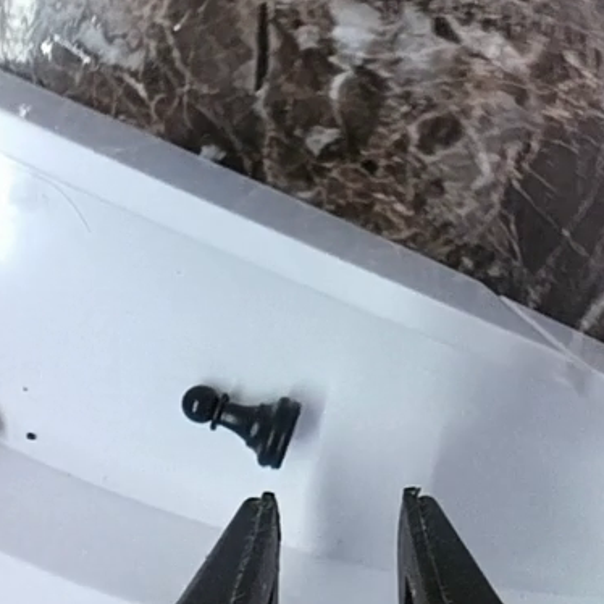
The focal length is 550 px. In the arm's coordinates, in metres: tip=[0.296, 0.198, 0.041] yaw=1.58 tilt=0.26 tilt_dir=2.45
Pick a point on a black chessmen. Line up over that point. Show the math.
Black chessmen: at (264, 425)
Spot straight below the gripper: (318, 439)
Error right in the image ≈ -0.012 m
Error up in the image ≈ 0.009 m
Image right, in the arm's axes = (cos(yaw), sin(yaw)) = (cos(1.58), sin(1.58)) = (-0.009, 1.000)
Image up, in the arm's axes = (-sin(yaw), cos(yaw)) = (-1.000, -0.009)
Move = error right * image right + error up * image up = -0.012 * (-0.009, 1.000) + 0.009 * (-1.000, -0.009) = (-0.009, -0.012) m
Target = tip + move = (0.296, 0.198) + (-0.009, -0.012) = (0.287, 0.186) m
Length of the move = sqrt((-0.009)^2 + (-0.012)^2) = 0.015 m
Lined up to begin with (within 0.02 m)? 0.015 < 0.02, so yes
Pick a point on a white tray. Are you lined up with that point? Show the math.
White tray: at (84, 264)
Spot straight below the gripper: (318, 439)
Error right in the image ≈ -0.047 m
Error up in the image ≈ 0.043 m
Image right, in the arm's axes = (cos(yaw), sin(yaw)) = (cos(1.58), sin(1.58)) = (-0.009, 1.000)
Image up, in the arm's axes = (-sin(yaw), cos(yaw)) = (-1.000, -0.009)
Move = error right * image right + error up * image up = -0.047 * (-0.009, 1.000) + 0.043 * (-1.000, -0.009) = (-0.043, -0.047) m
Target = tip + move = (0.296, 0.198) + (-0.043, -0.047) = (0.253, 0.151) m
Length of the move = sqrt((-0.043)^2 + (-0.047)^2) = 0.064 m
Lined up (within 0.02 m)? 0.064 >= 0.02, so no
